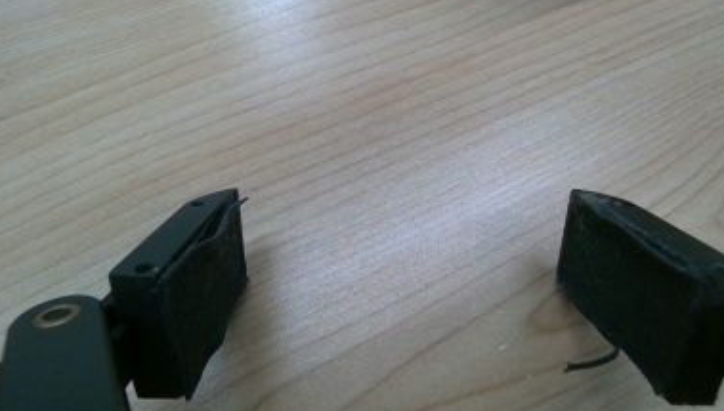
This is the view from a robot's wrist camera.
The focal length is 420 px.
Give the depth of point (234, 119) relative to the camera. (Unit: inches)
4.9 in or so.
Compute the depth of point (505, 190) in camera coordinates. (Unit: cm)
The depth is 11.4 cm.
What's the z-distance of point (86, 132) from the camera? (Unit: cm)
About 12.3 cm.
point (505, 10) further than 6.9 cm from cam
yes
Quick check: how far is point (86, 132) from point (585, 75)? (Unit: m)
It comes to 0.154 m.
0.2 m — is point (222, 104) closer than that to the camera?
yes
